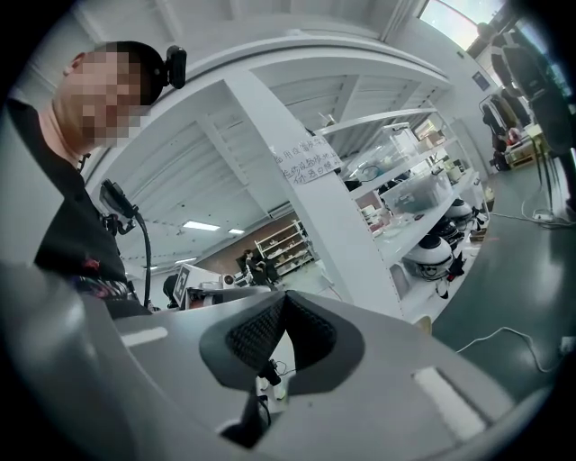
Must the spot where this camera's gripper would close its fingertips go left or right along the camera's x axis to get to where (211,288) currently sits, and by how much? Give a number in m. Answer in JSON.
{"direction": "left", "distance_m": 0.109}

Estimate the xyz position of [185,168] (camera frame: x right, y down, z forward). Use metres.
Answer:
(-1.483, -0.869, 1.601)

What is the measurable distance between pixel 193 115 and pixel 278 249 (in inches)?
160.56

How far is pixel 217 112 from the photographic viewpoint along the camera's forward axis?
114.7 cm

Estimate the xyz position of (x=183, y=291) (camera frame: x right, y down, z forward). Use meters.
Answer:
(-0.162, 0.097, 0.168)

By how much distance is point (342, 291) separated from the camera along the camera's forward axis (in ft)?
1.98

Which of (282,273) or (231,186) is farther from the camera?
(282,273)

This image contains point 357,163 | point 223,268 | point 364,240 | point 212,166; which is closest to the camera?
point 364,240

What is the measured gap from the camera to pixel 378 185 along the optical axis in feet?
2.24

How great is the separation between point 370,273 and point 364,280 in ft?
0.14

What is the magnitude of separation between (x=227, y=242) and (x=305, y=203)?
4492 millimetres

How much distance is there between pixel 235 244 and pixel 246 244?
38.3 centimetres

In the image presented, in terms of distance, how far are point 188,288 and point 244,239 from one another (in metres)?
4.58

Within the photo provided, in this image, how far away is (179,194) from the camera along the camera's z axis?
196.0cm

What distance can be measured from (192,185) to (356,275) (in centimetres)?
260.5

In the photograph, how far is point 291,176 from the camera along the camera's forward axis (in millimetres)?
574

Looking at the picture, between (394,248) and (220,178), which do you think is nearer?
(394,248)

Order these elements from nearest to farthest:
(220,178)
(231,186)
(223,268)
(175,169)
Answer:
1. (175,169)
2. (220,178)
3. (231,186)
4. (223,268)

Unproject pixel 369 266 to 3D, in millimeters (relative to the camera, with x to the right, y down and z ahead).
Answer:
(368, 169, 550)

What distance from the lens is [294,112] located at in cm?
167.7

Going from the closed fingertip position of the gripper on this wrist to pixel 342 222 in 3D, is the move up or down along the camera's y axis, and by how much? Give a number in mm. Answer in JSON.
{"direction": "up", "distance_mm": 78}

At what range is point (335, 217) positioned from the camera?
1.831 ft

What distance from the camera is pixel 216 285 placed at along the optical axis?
193mm

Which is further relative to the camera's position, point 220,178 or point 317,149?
point 220,178

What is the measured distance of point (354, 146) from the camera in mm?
1122

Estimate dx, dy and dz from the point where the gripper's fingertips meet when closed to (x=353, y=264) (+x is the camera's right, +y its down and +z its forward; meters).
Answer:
(0.290, 0.102, 0.442)

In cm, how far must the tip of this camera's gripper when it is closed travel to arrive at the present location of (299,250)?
460.4
